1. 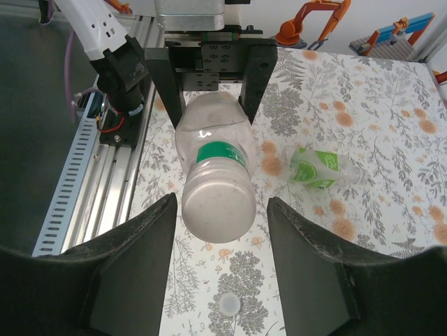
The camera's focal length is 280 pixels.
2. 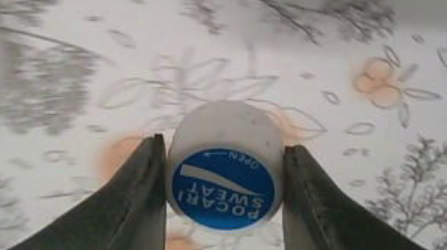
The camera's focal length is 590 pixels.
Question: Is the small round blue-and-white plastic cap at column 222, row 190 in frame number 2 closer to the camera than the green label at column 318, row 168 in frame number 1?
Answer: yes

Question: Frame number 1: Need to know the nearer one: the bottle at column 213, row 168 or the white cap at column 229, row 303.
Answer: the bottle

